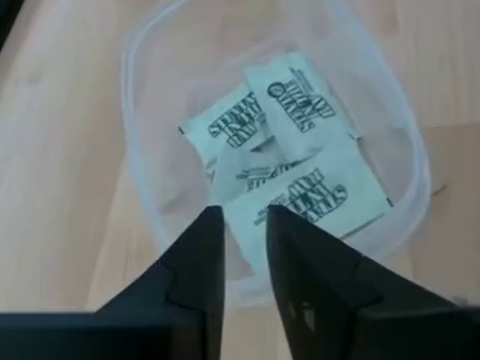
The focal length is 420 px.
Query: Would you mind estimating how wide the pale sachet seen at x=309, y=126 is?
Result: around 3.2 centimetres
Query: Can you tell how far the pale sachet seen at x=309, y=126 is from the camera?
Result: around 17.9 centimetres
